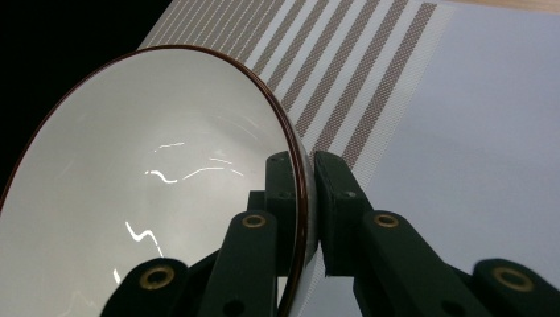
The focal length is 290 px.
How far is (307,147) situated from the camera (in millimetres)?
220

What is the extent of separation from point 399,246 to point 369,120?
162 mm

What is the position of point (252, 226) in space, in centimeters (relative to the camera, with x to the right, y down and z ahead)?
(-0.6, 1.6, 6.8)

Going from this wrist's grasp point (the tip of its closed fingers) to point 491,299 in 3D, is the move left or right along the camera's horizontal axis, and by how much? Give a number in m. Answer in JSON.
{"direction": "right", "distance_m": 0.030}

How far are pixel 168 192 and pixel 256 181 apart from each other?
5.9cm

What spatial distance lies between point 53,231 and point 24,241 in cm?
1.4

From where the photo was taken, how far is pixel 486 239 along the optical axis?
0.533ft

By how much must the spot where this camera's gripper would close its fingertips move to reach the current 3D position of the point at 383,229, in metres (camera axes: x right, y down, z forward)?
(0.015, 0.010, -0.046)

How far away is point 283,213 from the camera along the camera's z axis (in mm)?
76

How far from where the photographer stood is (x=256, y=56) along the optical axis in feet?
0.882

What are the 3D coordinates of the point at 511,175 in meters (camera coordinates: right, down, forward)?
(0.138, 0.010, 0.169)

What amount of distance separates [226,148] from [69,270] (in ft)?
0.358

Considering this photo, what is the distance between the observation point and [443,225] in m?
0.172

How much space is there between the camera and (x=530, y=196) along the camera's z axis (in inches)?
6.41

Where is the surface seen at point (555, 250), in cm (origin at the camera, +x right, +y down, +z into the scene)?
(14.6, 4.9, 15.1)

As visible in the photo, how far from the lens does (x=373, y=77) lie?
222mm

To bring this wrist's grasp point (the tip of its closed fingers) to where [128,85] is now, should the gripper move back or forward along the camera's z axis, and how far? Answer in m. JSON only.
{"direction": "forward", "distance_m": 0.021}

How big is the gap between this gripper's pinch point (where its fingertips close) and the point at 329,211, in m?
0.037

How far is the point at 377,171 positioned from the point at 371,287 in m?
0.140

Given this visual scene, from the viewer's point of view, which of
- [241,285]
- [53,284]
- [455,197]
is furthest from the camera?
[455,197]

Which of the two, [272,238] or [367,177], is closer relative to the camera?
[272,238]

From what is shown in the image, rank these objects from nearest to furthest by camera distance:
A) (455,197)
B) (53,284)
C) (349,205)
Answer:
1. (349,205)
2. (53,284)
3. (455,197)

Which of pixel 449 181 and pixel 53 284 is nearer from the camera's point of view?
pixel 53 284

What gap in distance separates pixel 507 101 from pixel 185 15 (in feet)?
1.047

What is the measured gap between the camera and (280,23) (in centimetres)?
27.3

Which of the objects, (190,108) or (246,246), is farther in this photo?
(190,108)

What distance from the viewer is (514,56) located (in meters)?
0.193
